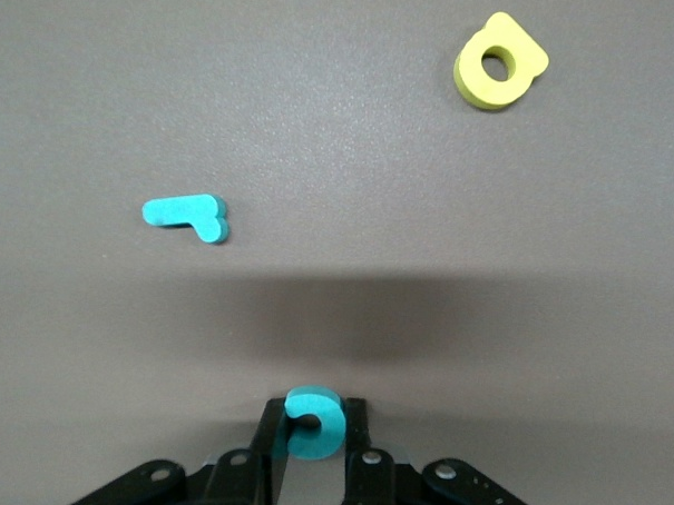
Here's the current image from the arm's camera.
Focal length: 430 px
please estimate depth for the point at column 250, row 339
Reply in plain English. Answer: Maybe 0.153 metres.
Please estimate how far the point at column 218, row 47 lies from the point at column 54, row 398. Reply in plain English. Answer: Looks like 0.138 metres.
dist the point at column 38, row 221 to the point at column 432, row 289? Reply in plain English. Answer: Around 0.140 metres, point to point.
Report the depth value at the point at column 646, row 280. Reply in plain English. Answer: The point at column 646, row 280 sits about 0.148 metres away.
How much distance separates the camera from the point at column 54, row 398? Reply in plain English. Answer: Looks like 0.156 metres.
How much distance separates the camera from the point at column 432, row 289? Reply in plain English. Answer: It's about 0.150 metres away.
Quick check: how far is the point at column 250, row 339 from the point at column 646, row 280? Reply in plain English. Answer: ~0.141 metres
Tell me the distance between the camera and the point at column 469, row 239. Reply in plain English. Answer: 0.149 metres or so.
